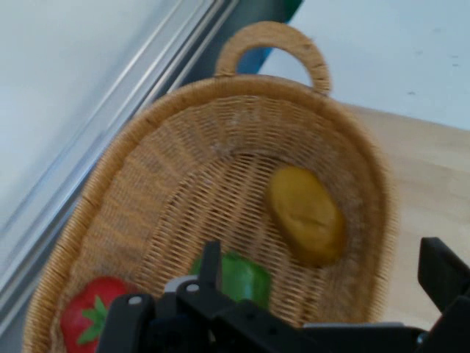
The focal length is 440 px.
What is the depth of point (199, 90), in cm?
43.6
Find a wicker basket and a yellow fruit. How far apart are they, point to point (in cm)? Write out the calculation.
Wicker basket: at (180, 180), depth: about 46.9 cm
Yellow fruit: at (305, 213), depth: about 37.7 cm
Gap in the image plane: about 12.1 cm
Depth gap = 46.9 - 37.7 = 9.2 cm
Total distance = sqrt(gap in the image plane^2 + depth gap^2) = sqrt(12.1^2 + 9.2^2) = 15.2 cm
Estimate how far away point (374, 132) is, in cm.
46.7
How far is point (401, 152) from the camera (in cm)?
45.0
